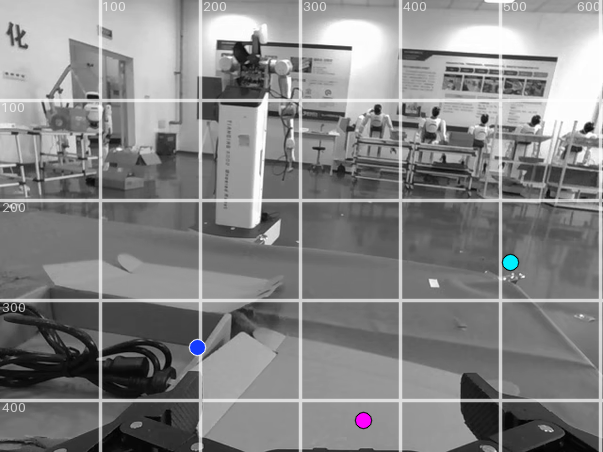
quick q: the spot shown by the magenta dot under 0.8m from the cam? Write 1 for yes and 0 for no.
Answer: 1
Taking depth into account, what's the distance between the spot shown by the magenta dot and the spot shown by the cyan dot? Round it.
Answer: Roughly 3.4m
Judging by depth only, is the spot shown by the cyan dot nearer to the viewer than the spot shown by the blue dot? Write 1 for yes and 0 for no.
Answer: 0
